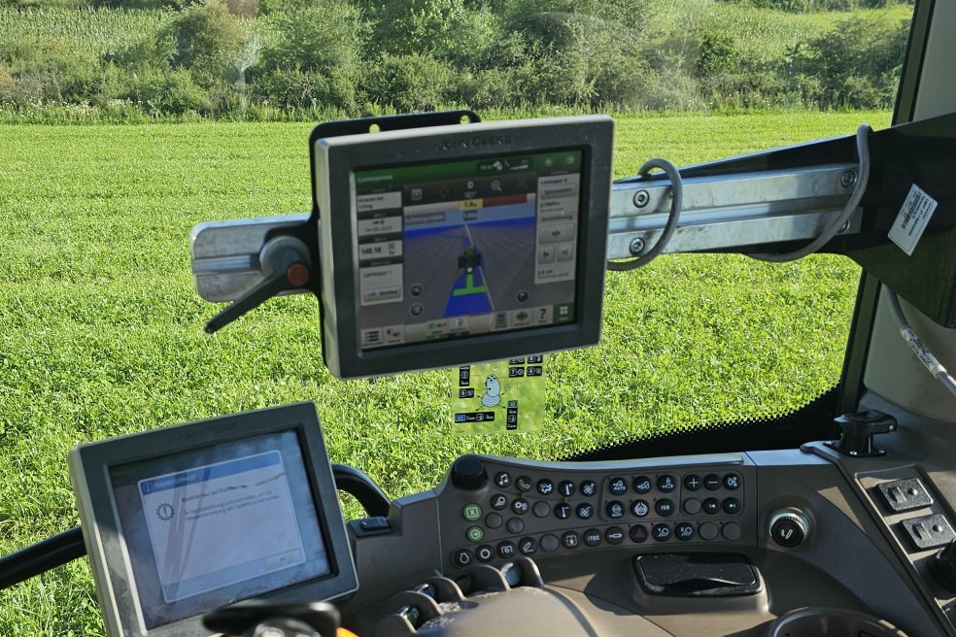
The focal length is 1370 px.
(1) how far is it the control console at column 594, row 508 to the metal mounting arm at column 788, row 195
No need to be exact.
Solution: 24 cm
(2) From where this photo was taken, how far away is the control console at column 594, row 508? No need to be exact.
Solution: 95 cm
